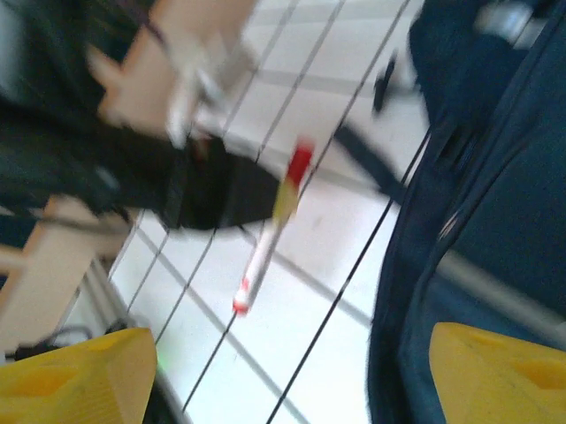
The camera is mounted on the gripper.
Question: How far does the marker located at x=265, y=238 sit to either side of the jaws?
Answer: 1.7 cm to the left.

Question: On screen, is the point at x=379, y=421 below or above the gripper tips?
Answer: Below.

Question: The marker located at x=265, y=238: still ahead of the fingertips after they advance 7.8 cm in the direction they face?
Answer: Yes.

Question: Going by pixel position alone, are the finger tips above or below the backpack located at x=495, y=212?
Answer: Below.

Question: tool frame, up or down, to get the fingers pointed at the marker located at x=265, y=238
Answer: Down.

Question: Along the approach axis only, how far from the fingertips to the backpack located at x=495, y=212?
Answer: Approximately 10.0 cm.

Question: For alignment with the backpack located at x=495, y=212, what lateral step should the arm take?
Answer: 11.2 cm to the right.

